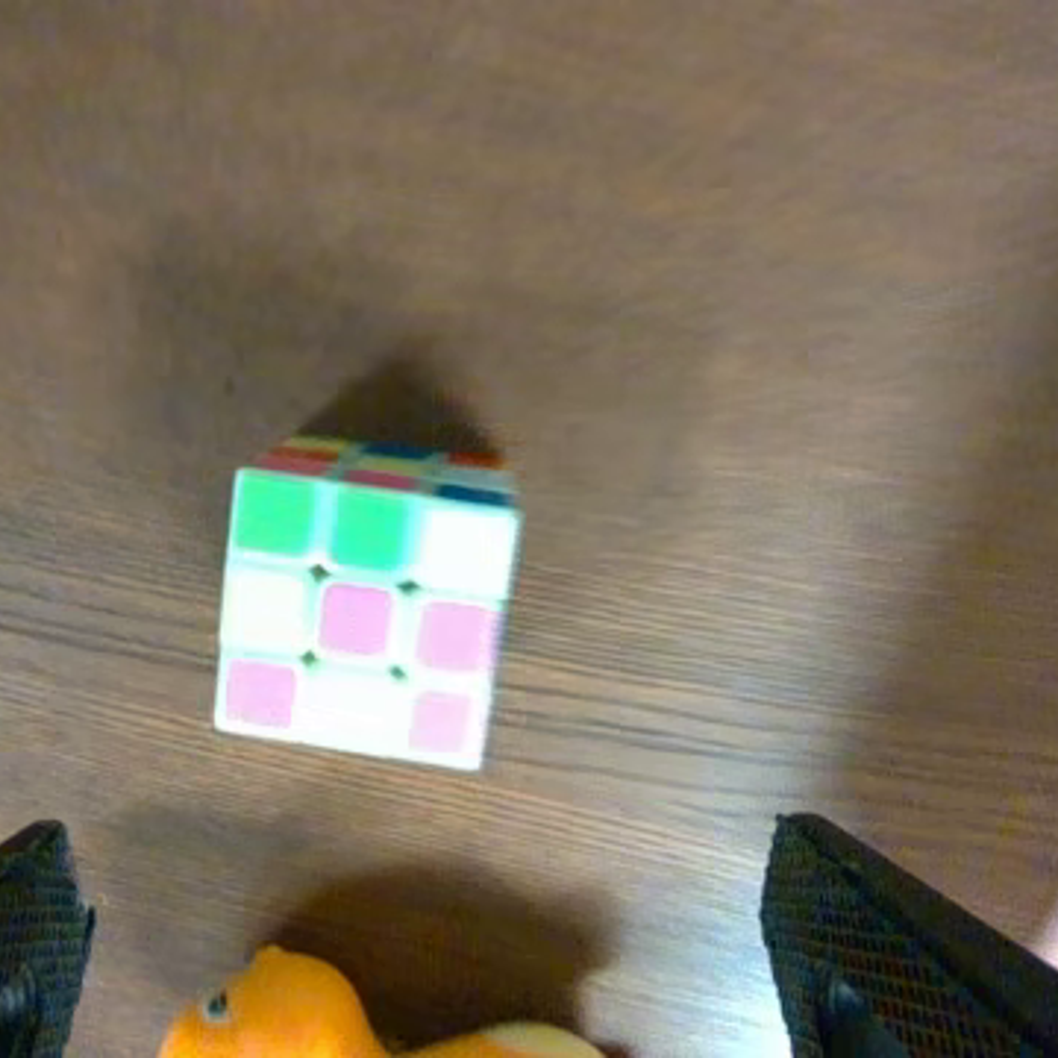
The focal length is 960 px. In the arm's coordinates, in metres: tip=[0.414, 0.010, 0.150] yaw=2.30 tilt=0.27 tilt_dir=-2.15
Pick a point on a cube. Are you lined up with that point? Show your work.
Cube: pixel (368, 568)
Where the gripper would land: (465, 609)
Error right in the image ≈ -0.019 m
Error up in the image ≈ 0.007 m
Image right, in the arm's axes = (cos(yaw), sin(yaw)) = (cos(2.30), sin(2.30)) = (-0.666, 0.746)
Image up, in the arm's axes = (-sin(yaw), cos(yaw)) = (-0.746, -0.666)
Move = error right × image right + error up × image up = -0.019 × (-0.666, 0.746) + 0.007 × (-0.746, -0.666) = (0.007, -0.019) m
Target = tip + move = (0.414, 0.010) + (0.007, -0.019) = (0.421, -0.009) m
Length of the move = √(0.007² + (-0.019)²) = 0.02025 m
Lined up (within 0.02 m)? 0.02025 ≥ 0.02, so no
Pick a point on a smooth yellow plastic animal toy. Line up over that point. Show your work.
Smooth yellow plastic animal toy: pixel (286, 1012)
Where the gripper would land: (465, 609)
Error right in the image ≈ -0.045 m
Error up in the image ≈ -0.114 m
Image right, in the arm's axes = (cos(yaw), sin(yaw)) = (cos(2.30), sin(2.30)) = (-0.666, 0.746)
Image up, in the arm's axes = (-sin(yaw), cos(yaw)) = (-0.746, -0.666)
Move = error right × image right + error up × image up = -0.045 × (-0.666, 0.746) + (-0.114) × (-0.746, -0.666) = (0.115, 0.042) m
Target = tip + move = (0.414, 0.010) + (0.115, 0.042) = (0.529, 0.052) m
Length of the move = √(0.115² + 0.042²) = 0.122 m
Lined up already (within 0.02 m)? 0.122 ≥ 0.02, so no
